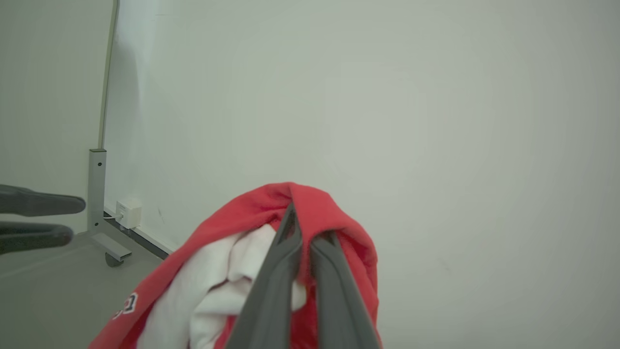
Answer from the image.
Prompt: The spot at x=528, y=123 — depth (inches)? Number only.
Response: 17.3

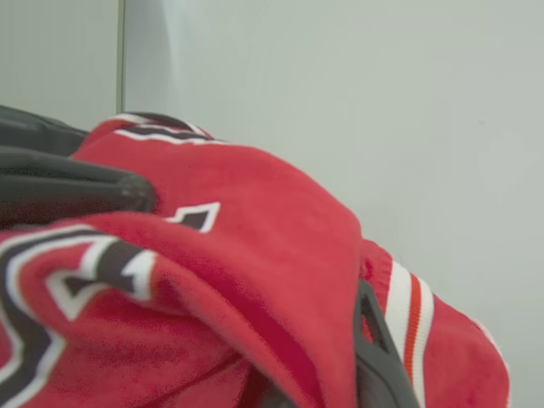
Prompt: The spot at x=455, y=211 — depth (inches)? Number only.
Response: 22.1

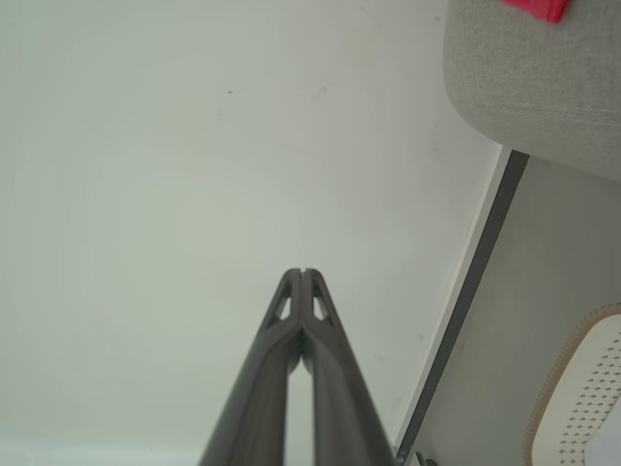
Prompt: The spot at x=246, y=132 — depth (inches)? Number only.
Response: 23.5

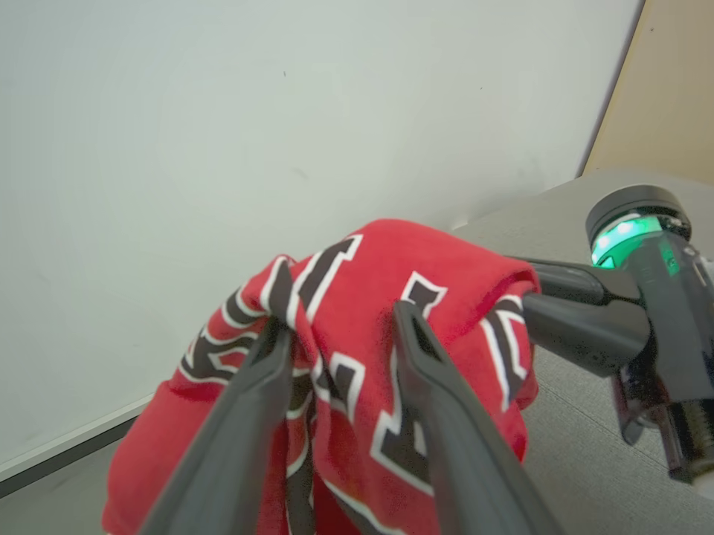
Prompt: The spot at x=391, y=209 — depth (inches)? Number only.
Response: 33.9

